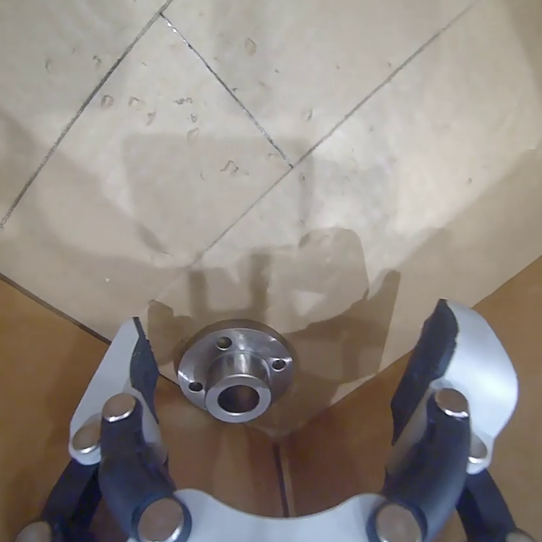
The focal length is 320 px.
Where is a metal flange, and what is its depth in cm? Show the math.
Pixel: (237, 373)
Opposite edges: (200, 330), (270, 404)
Size in pixels = √((270 - 200)² + (404 - 330)²) = 102 px
Real size ≈ 5.5 cm
Depth = focal length · real size / size in pixels = 320 · 5.5 / 102 = 17.3 cm
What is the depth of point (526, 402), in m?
0.137
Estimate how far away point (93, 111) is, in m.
0.112
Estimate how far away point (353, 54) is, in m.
0.111
